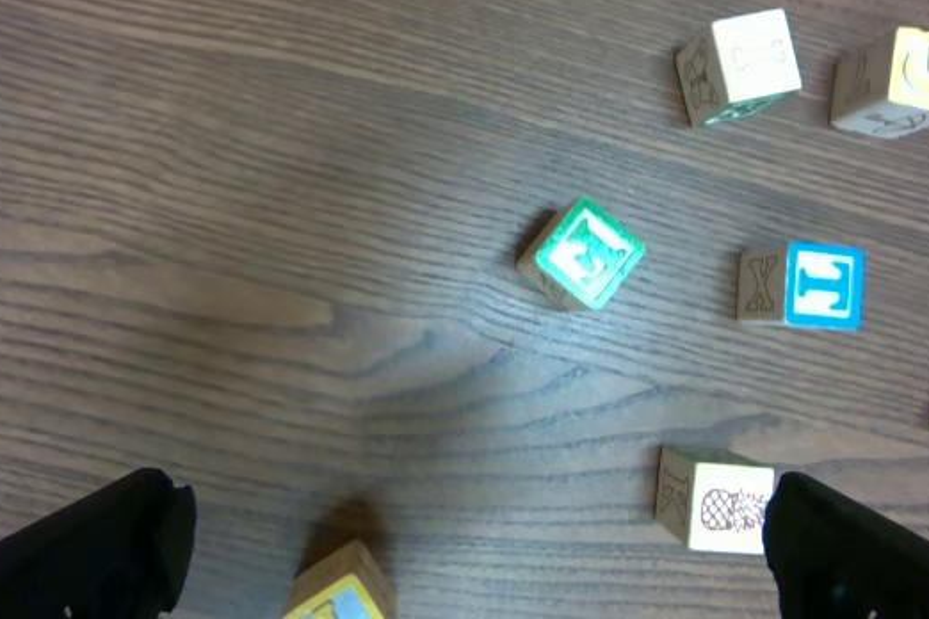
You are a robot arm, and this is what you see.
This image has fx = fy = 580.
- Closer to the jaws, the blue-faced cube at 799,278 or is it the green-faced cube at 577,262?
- the green-faced cube
